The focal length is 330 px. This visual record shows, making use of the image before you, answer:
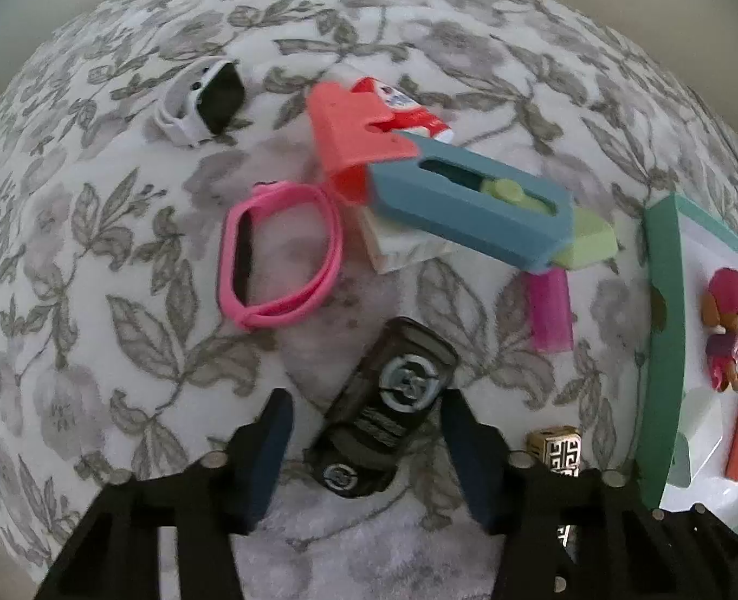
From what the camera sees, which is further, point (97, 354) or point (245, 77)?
point (245, 77)

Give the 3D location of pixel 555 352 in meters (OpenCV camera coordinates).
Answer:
(0.085, 0.023, 0.134)

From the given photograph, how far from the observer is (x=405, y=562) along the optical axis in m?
0.113

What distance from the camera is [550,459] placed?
4.34 inches

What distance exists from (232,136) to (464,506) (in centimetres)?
21.2

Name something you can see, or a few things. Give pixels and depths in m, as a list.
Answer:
- glossy black toy car [384, 408]: 0.103 m

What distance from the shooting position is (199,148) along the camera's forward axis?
0.150m

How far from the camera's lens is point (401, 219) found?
0.334ft

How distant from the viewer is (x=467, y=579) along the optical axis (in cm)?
11.1

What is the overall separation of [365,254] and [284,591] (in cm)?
16.3

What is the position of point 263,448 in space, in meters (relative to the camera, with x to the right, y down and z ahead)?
(-0.030, 0.042, 0.084)

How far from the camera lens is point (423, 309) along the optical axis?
0.136 meters

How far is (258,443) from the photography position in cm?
8.4

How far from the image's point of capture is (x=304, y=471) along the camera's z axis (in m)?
0.122

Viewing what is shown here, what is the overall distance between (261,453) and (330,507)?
2.31 inches

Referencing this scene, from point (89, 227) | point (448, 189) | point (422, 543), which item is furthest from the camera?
point (89, 227)

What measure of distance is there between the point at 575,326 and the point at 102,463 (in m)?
0.248

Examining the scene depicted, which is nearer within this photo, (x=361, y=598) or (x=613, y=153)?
(x=361, y=598)
